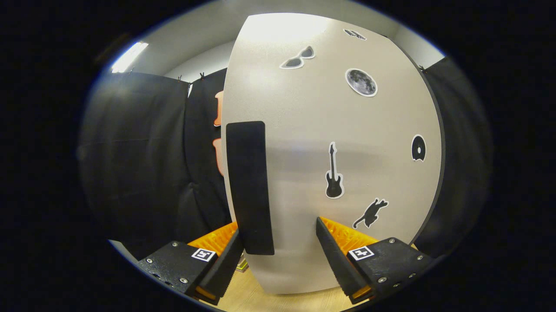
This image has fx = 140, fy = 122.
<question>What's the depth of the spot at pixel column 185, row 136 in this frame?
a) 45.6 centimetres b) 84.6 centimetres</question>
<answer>b</answer>
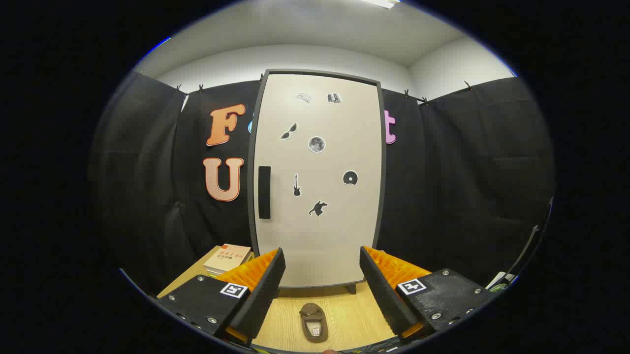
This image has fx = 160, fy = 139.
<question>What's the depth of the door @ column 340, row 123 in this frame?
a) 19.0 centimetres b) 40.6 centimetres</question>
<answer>b</answer>
